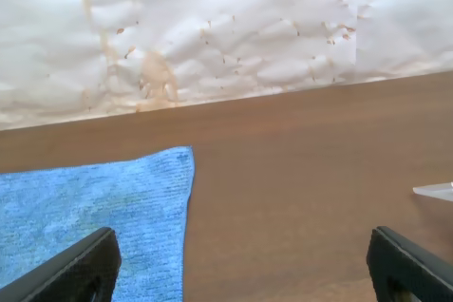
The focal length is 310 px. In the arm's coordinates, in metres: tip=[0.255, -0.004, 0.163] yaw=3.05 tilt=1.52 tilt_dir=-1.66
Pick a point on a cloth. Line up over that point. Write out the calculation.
Cloth: at (43, 207)
Where the gripper would land: below the picture
Offset right in the picture ≈ -0.268 m
Offset up in the picture ≈ 0.200 m
Picture right, in the arm's axes = (cos(yaw), sin(yaw)) = (cos(3.05), sin(3.05)) = (-0.996, 0.091)
Picture up, in the arm's axes = (-sin(yaw), cos(yaw)) = (-0.091, -0.996)
Move = offset right × picture right + offset up × picture up = -0.268 × (-0.996, 0.091) + 0.200 × (-0.091, -0.996) = (0.249, -0.224) m
Goal = tip + move = (0.255, -0.004) + (0.249, -0.224) = (0.504, -0.228) m
Length of the move = √(0.249² + (-0.224)²) = 0.335 m
Already lined up (within 0.02 m)? 0.335 ≥ 0.02, so no
